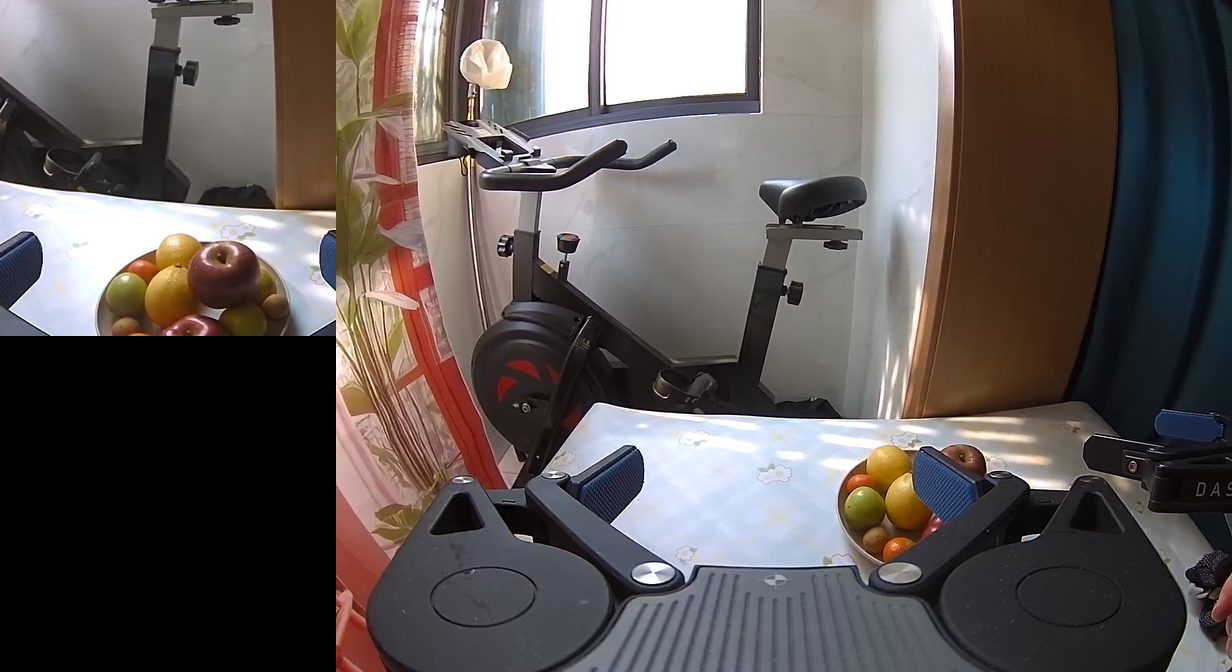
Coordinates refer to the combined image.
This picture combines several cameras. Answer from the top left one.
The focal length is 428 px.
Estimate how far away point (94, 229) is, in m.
0.576
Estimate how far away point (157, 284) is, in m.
0.394
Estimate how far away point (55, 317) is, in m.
0.432
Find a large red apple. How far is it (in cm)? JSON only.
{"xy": [223, 275], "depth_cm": 35.5}
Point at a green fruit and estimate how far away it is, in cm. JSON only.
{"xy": [126, 293], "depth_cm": 40.5}
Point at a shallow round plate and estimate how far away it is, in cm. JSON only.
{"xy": [274, 332], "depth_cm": 35.9}
